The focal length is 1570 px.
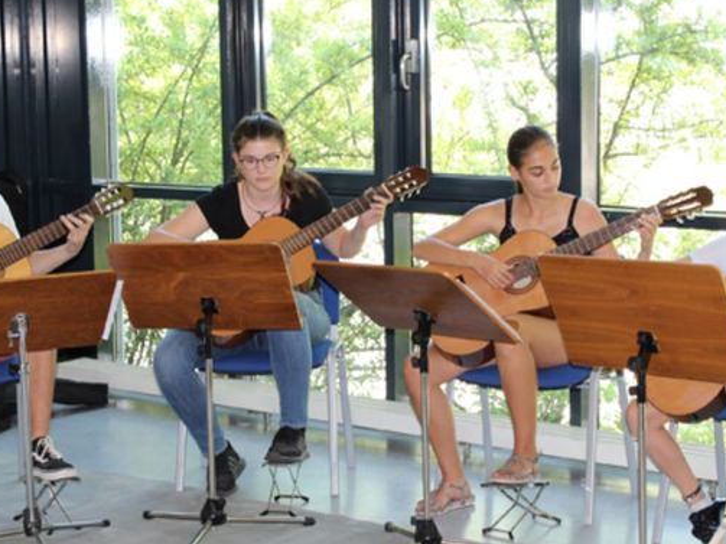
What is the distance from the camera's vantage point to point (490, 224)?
4.67 metres

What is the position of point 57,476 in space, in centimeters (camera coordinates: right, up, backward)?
(-89, -60, -457)

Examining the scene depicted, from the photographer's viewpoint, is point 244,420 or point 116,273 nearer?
point 116,273

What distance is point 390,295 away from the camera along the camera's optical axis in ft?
12.7

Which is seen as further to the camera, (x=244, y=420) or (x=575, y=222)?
(x=244, y=420)

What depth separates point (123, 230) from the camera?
645cm

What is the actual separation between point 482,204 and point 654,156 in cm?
57

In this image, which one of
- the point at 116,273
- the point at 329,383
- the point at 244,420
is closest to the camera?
the point at 116,273

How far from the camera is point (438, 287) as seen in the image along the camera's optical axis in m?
3.73

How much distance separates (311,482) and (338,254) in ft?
2.42

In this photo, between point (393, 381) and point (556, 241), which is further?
point (393, 381)

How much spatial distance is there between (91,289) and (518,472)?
1.32m

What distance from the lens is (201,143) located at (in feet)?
20.0

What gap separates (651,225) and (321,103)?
179cm

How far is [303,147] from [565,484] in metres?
1.65

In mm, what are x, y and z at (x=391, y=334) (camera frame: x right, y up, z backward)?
(103, -222, -5609)

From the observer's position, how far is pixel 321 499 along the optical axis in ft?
15.6

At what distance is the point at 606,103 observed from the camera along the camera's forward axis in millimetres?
5000

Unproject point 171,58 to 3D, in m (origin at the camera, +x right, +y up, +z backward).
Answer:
(-0.75, 0.84, -6.14)

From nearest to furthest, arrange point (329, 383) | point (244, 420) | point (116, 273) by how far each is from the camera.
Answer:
point (116, 273), point (329, 383), point (244, 420)

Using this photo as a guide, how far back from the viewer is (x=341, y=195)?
221 inches

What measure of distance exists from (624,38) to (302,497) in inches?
68.5

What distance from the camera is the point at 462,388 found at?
544cm
